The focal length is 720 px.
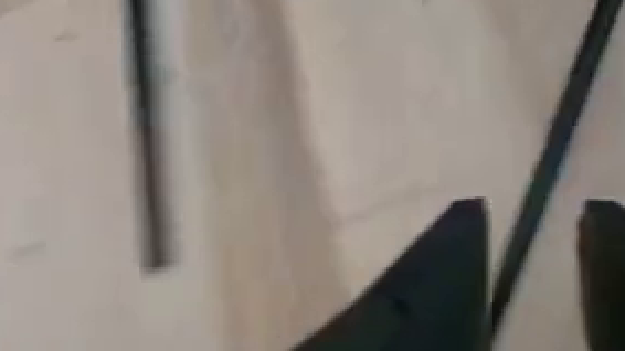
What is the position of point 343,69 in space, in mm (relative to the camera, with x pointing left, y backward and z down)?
(-7, -165, -24)

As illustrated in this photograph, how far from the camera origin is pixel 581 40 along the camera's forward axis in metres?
0.148

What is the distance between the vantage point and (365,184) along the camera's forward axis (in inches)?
6.11

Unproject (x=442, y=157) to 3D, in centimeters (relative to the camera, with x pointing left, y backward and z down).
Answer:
(-2.8, -15.1, -0.4)

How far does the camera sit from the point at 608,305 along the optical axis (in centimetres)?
8.4

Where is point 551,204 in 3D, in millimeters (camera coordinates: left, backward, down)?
(-48, -141, 6)

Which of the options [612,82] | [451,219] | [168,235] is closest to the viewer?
[451,219]

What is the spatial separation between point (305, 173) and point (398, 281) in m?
0.084

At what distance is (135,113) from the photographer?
0.179 meters

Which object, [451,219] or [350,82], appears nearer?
[451,219]

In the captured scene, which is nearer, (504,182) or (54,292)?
(504,182)

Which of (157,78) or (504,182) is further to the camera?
(157,78)

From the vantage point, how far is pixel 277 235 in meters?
0.158

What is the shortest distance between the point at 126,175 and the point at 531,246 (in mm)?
92

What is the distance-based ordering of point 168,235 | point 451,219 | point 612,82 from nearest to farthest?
point 451,219
point 612,82
point 168,235

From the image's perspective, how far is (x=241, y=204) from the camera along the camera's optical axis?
0.163 m

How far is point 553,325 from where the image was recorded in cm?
13.4

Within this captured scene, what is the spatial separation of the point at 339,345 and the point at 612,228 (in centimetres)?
4.3

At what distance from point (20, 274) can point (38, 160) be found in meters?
0.026

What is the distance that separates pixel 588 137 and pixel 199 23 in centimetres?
9.7

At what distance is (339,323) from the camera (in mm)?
70

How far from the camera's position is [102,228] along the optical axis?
0.564 ft

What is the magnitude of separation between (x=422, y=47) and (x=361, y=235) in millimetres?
44
